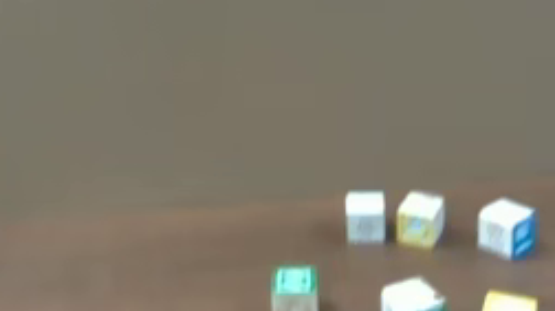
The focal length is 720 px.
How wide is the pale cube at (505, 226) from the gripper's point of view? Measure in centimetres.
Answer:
4.2 centimetres
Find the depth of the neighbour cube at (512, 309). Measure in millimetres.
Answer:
439 millimetres
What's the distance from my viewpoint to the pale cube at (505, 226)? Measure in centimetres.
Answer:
54.1 centimetres
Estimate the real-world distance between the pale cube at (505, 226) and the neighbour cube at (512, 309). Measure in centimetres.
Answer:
11.0 centimetres
